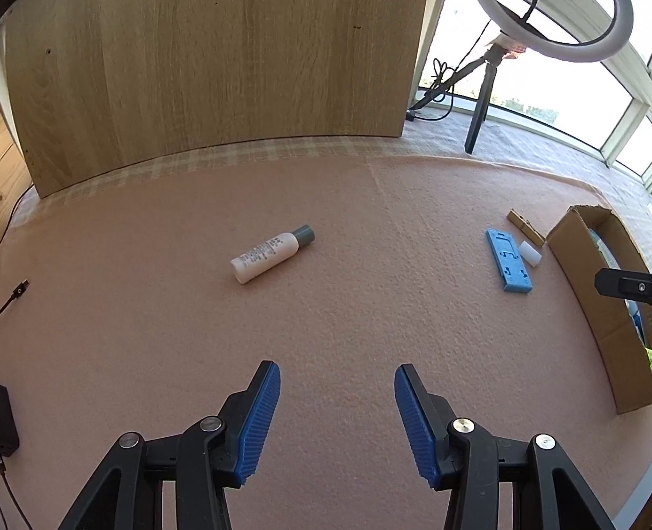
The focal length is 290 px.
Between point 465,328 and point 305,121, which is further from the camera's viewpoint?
point 305,121

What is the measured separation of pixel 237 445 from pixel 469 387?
18.7cm

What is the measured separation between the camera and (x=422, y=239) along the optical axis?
0.266m

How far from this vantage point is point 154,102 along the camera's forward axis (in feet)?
0.852

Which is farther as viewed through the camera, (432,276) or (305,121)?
(305,121)

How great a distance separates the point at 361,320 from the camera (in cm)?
21.3

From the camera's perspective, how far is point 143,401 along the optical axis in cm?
16.0

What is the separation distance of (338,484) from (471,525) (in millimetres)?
142

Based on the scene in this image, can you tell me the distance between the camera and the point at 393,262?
0.247 meters

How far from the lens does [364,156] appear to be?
328 millimetres

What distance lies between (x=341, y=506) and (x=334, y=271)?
17.6 cm

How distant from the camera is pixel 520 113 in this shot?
1.736ft

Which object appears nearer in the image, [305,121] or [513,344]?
[513,344]

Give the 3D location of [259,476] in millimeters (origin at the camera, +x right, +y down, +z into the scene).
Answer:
(-44, 132, 144)

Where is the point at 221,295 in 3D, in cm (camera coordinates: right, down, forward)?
(-8.1, 2.2, 21.4)

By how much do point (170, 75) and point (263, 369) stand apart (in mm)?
332

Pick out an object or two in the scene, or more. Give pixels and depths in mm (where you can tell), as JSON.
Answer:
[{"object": "cardboard box", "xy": [610, 319]}, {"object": "blue phone stand", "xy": [509, 260], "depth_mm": 256}, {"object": "grey cap", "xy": [304, 236], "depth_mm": 236}, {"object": "wooden clothespin", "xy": [525, 226], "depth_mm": 290}, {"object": "wooden panel", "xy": [213, 65], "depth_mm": 253}]

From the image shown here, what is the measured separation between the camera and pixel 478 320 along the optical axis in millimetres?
222
